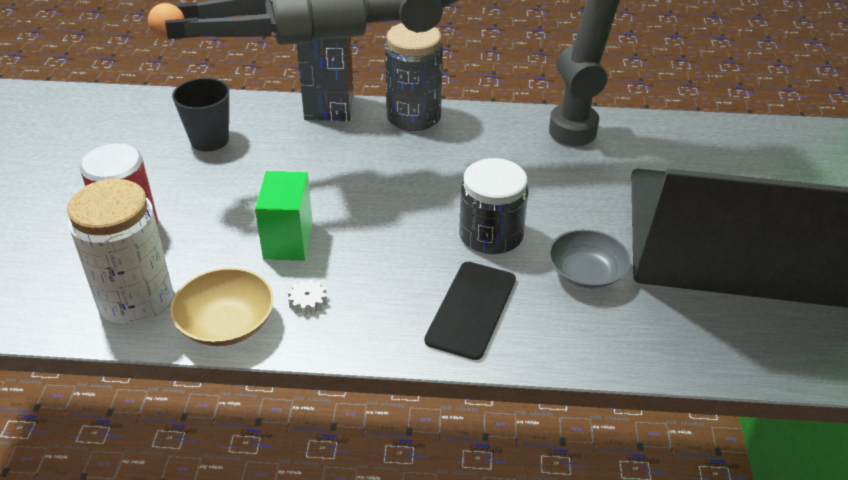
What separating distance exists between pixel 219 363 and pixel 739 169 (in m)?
0.76

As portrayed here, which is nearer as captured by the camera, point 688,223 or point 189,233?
point 688,223

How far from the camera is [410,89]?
1.25 metres

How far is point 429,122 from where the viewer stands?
1.30 m

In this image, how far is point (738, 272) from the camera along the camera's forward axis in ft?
3.36

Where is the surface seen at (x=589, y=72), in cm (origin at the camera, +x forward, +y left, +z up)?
(120.6, -22.6, 22.9)

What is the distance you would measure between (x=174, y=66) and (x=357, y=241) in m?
1.97

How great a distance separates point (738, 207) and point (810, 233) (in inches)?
3.49

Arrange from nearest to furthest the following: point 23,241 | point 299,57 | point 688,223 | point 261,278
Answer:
point 688,223 → point 261,278 → point 23,241 → point 299,57

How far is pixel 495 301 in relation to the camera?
3.415ft

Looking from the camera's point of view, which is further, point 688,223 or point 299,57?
point 299,57

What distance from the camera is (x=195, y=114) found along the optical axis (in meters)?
1.21

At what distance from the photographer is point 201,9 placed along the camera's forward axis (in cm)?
107.9

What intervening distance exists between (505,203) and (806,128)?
561 mm

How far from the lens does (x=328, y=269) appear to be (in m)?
1.09

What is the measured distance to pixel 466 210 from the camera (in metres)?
1.08

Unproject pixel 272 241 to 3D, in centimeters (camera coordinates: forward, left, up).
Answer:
(108.0, 18.5, -0.2)
